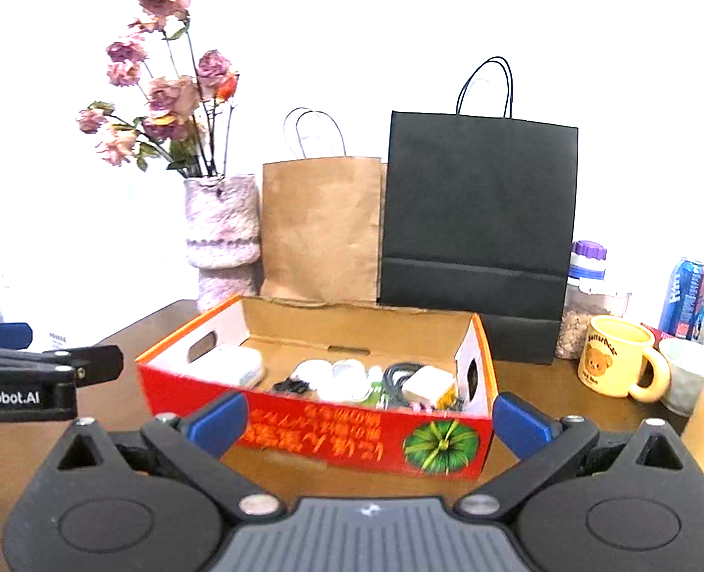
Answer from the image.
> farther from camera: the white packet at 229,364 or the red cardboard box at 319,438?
white packet
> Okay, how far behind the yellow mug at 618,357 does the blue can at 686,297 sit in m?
0.074
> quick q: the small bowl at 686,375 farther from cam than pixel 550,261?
No.
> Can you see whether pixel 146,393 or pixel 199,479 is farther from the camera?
pixel 146,393
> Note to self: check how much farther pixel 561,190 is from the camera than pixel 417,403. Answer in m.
0.068
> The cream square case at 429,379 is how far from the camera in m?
0.367
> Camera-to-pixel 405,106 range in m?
0.551
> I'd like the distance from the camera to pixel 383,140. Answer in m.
0.576
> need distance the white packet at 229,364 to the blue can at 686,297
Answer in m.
0.691
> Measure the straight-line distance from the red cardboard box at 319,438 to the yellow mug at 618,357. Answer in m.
0.360
